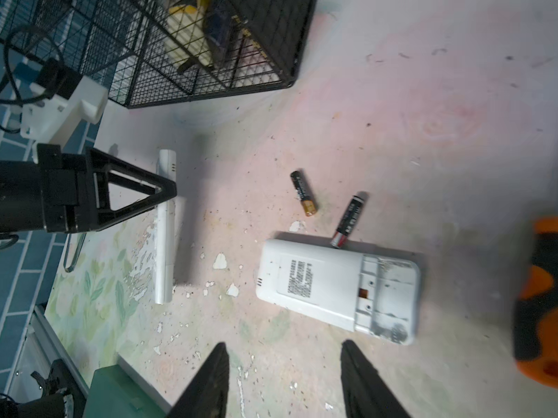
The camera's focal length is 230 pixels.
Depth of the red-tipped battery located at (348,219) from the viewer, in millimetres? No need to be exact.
191 millimeters

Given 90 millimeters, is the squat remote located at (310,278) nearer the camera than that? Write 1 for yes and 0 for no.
0

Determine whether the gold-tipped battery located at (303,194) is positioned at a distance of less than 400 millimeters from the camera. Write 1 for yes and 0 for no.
1

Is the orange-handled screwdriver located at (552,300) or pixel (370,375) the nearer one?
Pixel (370,375)

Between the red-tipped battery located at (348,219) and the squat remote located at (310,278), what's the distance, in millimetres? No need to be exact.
55 millimeters

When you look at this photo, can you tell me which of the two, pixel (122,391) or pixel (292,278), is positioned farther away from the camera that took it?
Pixel (122,391)

